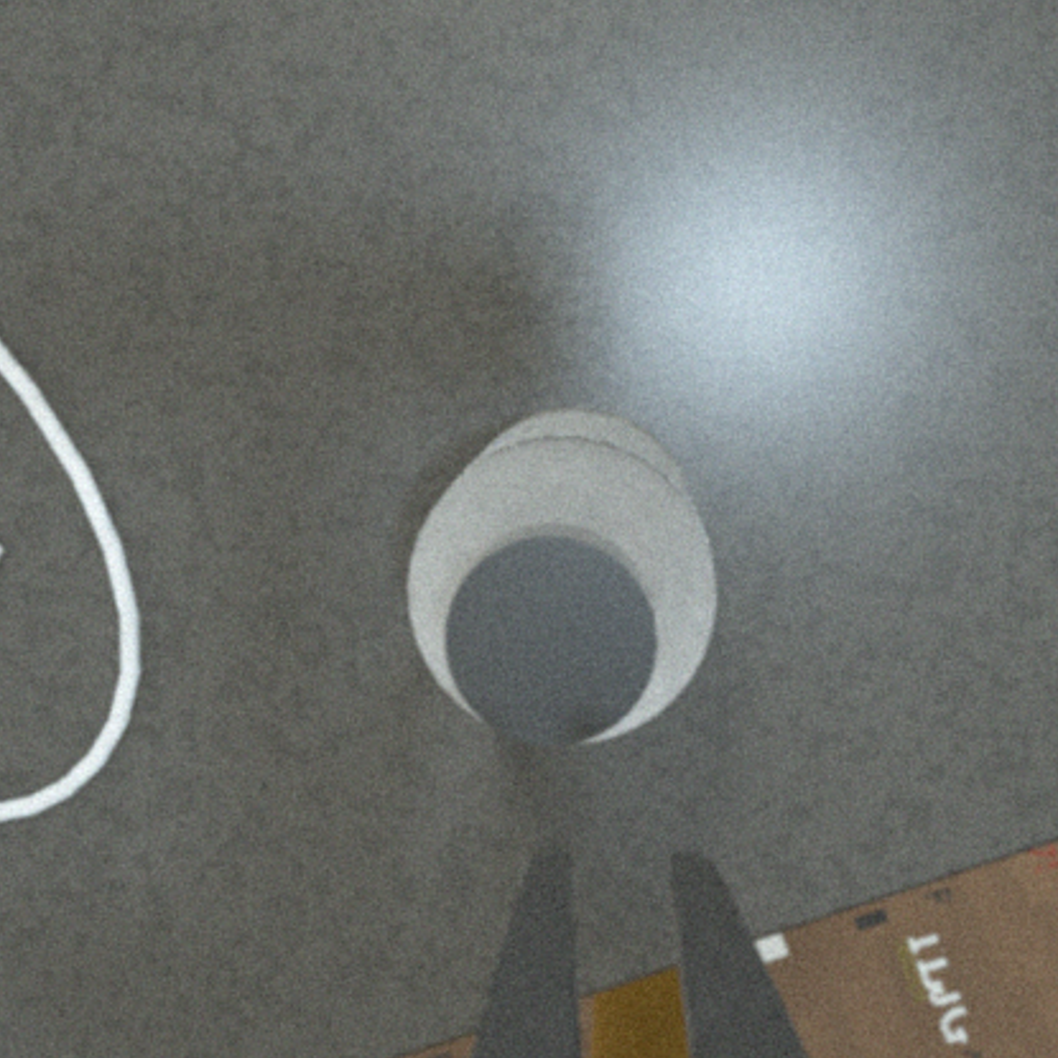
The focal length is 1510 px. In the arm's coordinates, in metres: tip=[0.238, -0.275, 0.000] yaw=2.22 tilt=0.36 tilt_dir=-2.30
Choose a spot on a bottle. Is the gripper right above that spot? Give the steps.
Bottle: pixel (564, 579)
Where the gripper would land: (622, 665)
Error right in the image ≈ -0.009 m
Error up in the image ≈ 0.012 m
Image right, in the arm's axes = (cos(yaw), sin(yaw)) = (cos(2.22), sin(2.22)) = (-0.605, 0.797)
Image up, in the arm's axes = (-sin(yaw), cos(yaw)) = (-0.797, -0.605)
Move = error right × image right + error up × image up = -0.009 × (-0.605, 0.797) + 0.012 × (-0.797, -0.605) = (-0.004, -0.014) m
Goal = tip + move = (0.238, -0.275) + (-0.004, -0.014) = (0.234, -0.289) m
Length of the move = √((-0.004)² + (-0.014)²) = 0.015 m
Lined up (within 0.02 m)? 0.015 < 0.02, so yes
